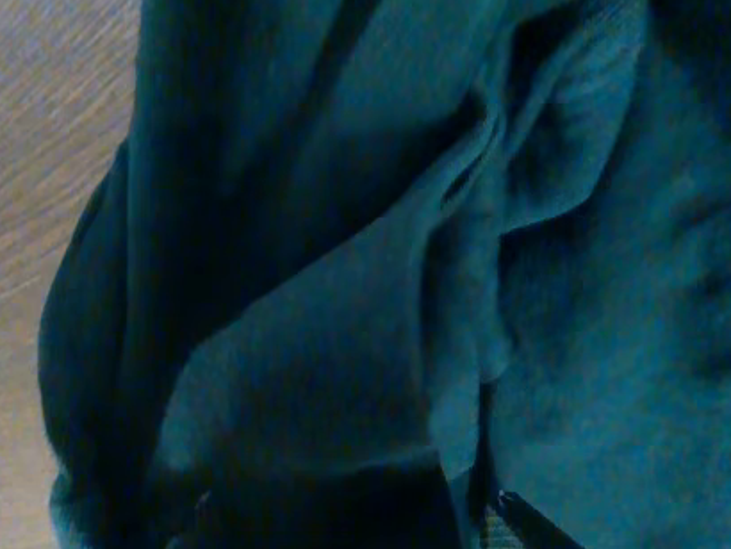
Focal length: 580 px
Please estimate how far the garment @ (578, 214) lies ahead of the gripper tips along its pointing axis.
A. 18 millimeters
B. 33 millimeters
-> B
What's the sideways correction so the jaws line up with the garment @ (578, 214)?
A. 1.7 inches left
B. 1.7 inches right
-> B
